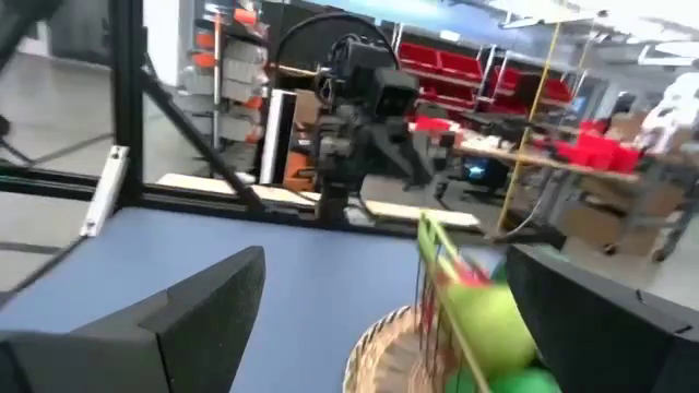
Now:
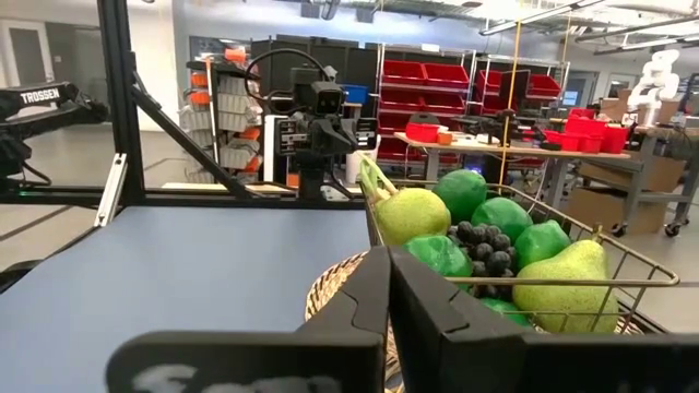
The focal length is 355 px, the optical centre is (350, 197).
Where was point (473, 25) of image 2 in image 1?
[492, 15]
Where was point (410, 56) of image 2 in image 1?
[426, 41]
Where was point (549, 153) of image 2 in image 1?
[560, 166]
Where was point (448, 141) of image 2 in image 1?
[459, 141]
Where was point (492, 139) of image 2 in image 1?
[502, 143]
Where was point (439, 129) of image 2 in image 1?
[451, 126]
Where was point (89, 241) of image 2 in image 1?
[76, 257]
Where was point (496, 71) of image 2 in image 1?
[512, 70]
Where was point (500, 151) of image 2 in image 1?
[513, 159]
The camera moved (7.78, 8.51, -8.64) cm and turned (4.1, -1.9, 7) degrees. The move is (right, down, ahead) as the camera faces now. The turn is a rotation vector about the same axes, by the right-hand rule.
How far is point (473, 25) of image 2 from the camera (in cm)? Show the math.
In image 1: (492, 15)
Lens distortion: small
Corrected for the turn = (492, 15) rotated by (-4.1, 1.9, -7) degrees = (479, 28)
Disparity in x = 479 - 473 = 6 px, too small to triangulate
Depth ≈ 454.9 cm
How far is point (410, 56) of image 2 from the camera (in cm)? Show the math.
In image 1: (426, 41)
Lens distortion: small
Corrected for the turn = (426, 41) rotated by (-4.1, 1.9, -7) degrees = (418, 61)
Disparity in x = 418 - 410 = 8 px, too small to triangulate
Depth ≈ 393.3 cm
